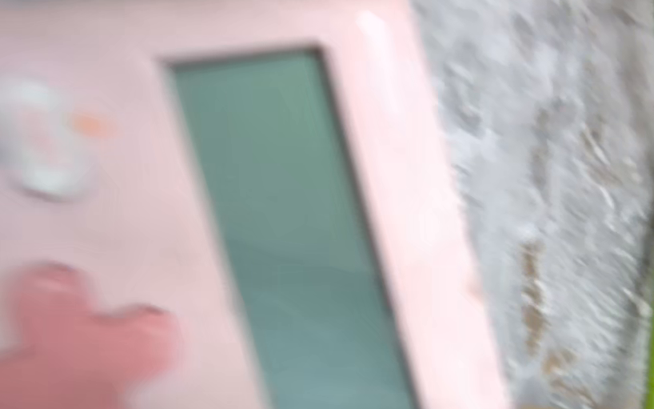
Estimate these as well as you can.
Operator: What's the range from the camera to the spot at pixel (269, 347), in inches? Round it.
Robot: Close to 3 in.
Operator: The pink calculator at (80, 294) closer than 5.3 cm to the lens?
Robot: no
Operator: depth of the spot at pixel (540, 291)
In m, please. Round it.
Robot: That's 0.11 m.
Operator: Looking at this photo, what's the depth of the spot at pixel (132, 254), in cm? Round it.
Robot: It's 7 cm away.
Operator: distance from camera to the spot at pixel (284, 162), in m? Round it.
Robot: About 0.08 m.
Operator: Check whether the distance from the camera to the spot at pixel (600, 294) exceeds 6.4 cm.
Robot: yes
